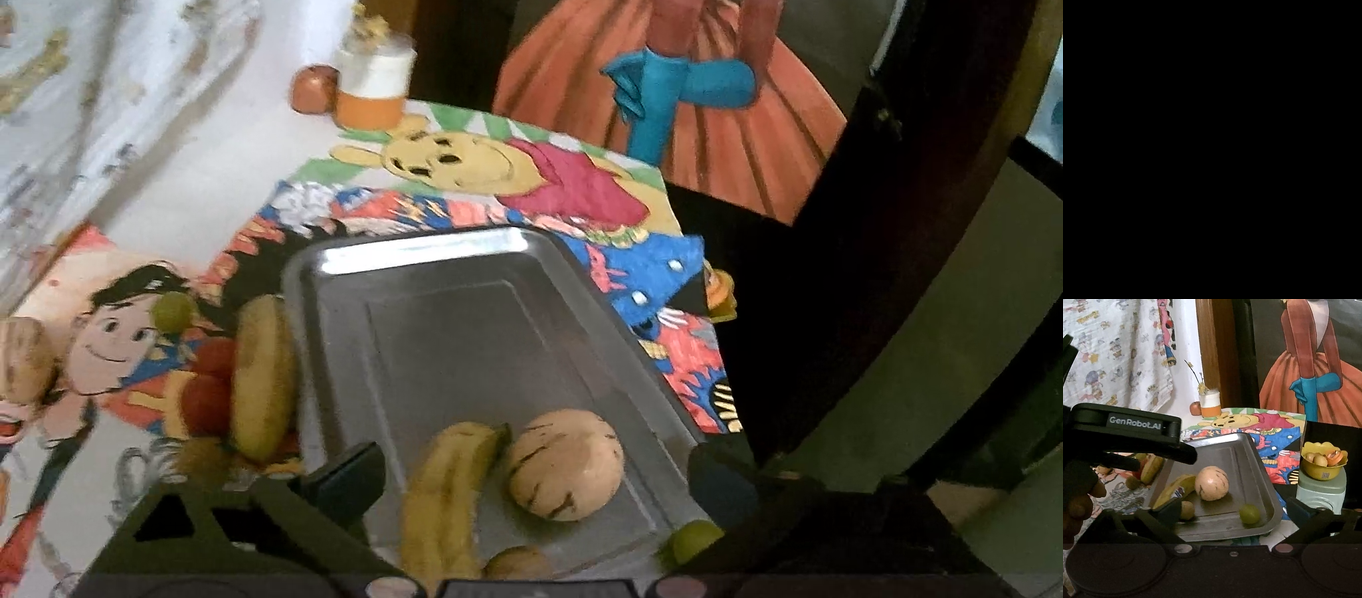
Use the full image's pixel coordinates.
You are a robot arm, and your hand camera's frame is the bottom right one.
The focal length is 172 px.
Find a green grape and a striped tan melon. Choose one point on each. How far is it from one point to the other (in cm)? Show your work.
Green grape: pixel (1250, 513), depth ≈ 20.4 cm
Striped tan melon: pixel (1212, 483), depth ≈ 23.7 cm
Offset in the image plane ≈ 6.0 cm
Depth offset = 23.7 - 20.4 = 3.3 cm
Straight-line distance = √(offset in the image plane² + depth offset²) = √(6.0² + 3.3²) = 6.8 cm
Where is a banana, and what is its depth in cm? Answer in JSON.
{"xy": [1173, 491], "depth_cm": 24.0}
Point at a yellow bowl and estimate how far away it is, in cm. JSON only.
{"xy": [1316, 472], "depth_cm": 62.5}
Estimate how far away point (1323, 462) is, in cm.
61.2
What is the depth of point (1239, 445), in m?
0.404
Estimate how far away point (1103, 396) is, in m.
0.346
